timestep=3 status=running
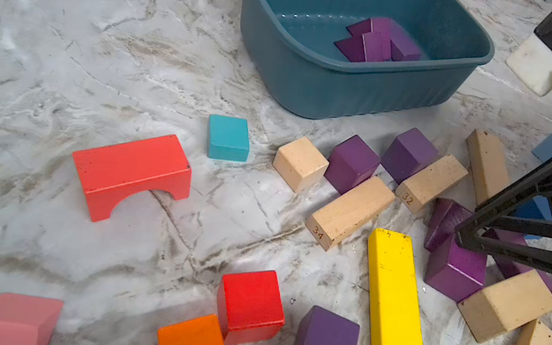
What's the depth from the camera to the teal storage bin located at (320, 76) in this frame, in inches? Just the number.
11.0
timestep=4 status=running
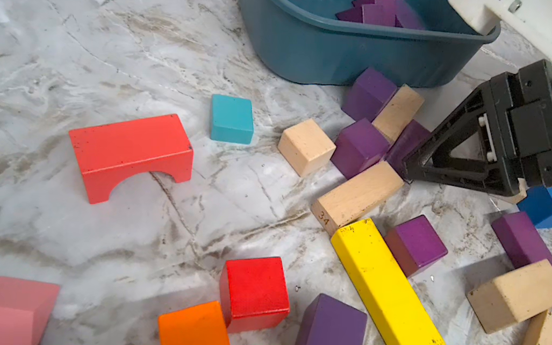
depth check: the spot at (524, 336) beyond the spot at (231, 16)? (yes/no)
no
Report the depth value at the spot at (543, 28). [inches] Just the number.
8.5
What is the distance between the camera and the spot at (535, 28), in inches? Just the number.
8.6
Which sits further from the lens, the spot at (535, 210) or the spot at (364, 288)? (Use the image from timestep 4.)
spot at (535, 210)
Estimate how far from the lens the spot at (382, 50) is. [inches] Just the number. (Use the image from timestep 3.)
15.0
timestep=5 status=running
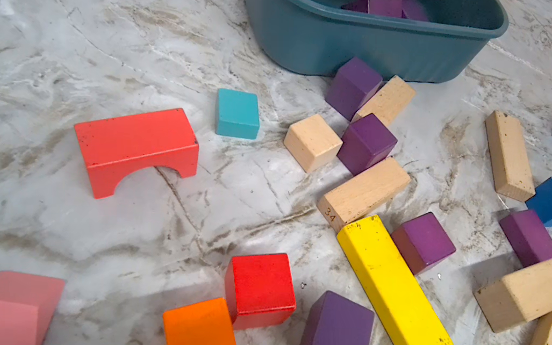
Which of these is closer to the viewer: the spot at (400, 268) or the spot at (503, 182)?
spot at (400, 268)
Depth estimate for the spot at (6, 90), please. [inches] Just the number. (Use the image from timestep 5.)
9.2
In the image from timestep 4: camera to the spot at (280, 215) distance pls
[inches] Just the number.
9.4
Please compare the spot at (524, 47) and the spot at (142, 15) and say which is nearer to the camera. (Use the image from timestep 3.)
spot at (524, 47)
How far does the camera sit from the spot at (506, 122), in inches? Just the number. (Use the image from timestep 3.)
16.0
